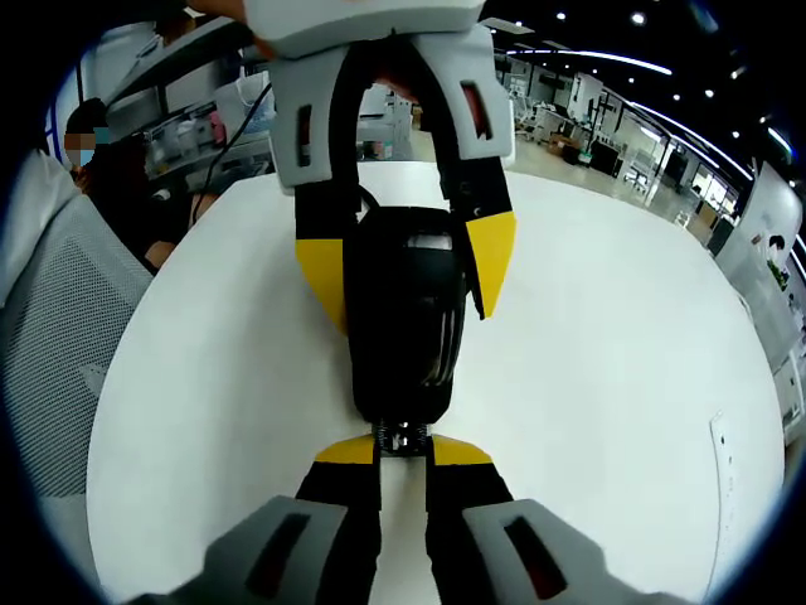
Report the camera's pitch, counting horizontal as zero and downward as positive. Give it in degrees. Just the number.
49
